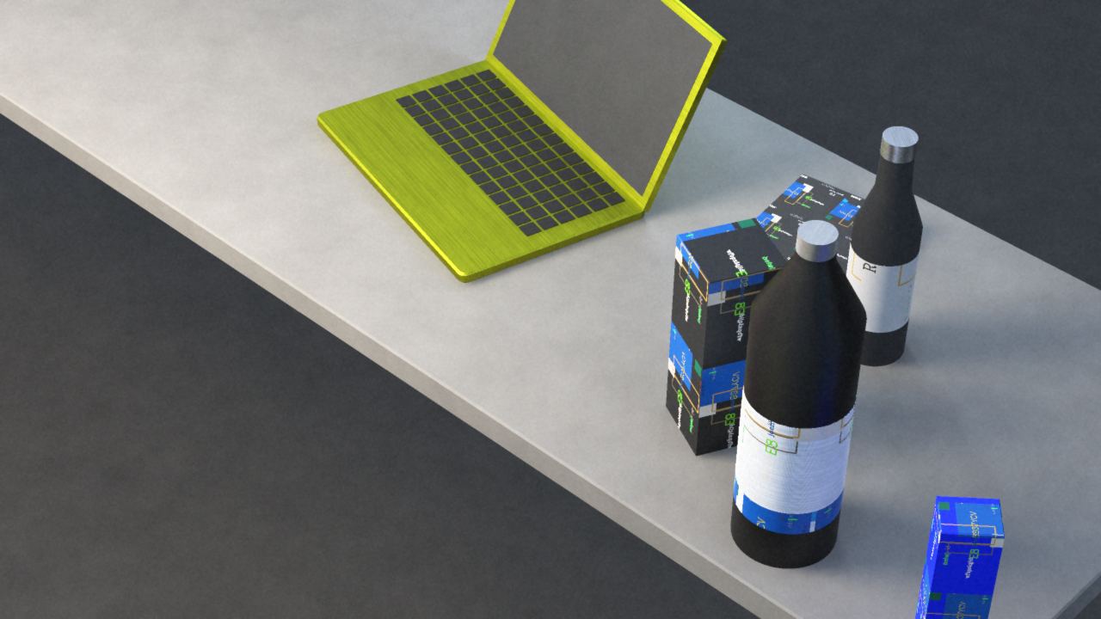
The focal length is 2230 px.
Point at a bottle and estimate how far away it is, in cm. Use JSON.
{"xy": [887, 249], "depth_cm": 190.9}
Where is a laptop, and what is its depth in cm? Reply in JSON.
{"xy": [536, 130], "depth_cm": 224.4}
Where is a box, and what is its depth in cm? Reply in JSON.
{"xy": [714, 327], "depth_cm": 181.2}
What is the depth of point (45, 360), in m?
2.980
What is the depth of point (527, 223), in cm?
212.9
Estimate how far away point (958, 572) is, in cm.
162.9
